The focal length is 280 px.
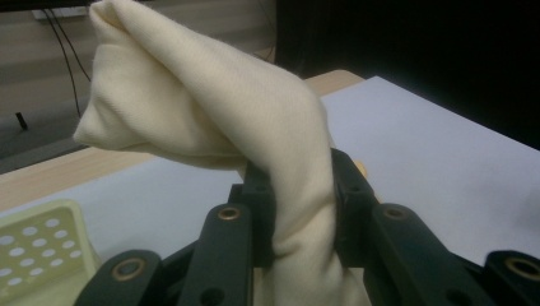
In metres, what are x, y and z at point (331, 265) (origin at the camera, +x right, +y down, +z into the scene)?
(0.018, 0.034, 0.083)

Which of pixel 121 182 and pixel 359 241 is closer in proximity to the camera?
pixel 359 241

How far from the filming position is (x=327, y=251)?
0.268ft

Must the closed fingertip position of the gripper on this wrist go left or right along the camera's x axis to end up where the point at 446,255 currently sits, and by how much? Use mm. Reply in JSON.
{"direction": "right", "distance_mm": 27}

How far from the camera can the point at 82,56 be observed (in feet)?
3.793

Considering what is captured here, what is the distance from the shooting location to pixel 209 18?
1467 mm

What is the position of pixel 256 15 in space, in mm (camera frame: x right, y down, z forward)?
(-80, -805, 1617)

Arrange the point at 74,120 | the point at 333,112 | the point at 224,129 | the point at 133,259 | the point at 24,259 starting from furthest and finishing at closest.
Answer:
the point at 74,120, the point at 333,112, the point at 24,259, the point at 224,129, the point at 133,259

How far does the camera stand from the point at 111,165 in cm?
40.2

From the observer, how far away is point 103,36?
0.090m

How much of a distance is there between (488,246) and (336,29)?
1.241 metres

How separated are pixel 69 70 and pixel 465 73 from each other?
1440 millimetres

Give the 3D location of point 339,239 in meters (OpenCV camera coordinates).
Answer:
(0.021, 0.026, 0.082)

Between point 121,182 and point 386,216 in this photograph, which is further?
point 121,182

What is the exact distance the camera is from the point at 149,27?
8.5 centimetres

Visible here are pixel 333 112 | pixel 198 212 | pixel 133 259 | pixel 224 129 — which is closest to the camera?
pixel 133 259

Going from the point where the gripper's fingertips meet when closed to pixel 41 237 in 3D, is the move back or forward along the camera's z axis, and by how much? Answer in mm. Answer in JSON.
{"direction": "forward", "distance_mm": 115}

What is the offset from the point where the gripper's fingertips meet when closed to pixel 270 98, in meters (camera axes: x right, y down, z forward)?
(-0.009, -0.025, -0.025)

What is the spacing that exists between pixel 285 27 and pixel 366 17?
1.688 ft

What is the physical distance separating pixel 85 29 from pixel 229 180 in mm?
1164

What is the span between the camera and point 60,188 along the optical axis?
0.364 meters

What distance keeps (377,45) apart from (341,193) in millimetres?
1186

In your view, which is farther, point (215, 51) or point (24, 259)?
point (24, 259)

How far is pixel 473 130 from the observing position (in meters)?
0.504

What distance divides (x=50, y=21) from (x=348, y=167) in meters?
1.367

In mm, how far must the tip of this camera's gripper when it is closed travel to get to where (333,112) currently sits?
423

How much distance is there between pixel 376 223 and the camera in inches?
2.72
